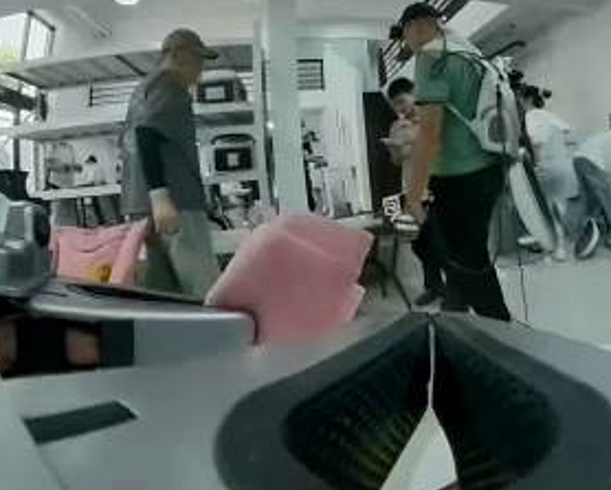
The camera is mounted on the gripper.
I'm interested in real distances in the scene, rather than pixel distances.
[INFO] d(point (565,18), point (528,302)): 3.86 m
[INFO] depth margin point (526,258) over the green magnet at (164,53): not in the image
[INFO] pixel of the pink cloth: (295,273)
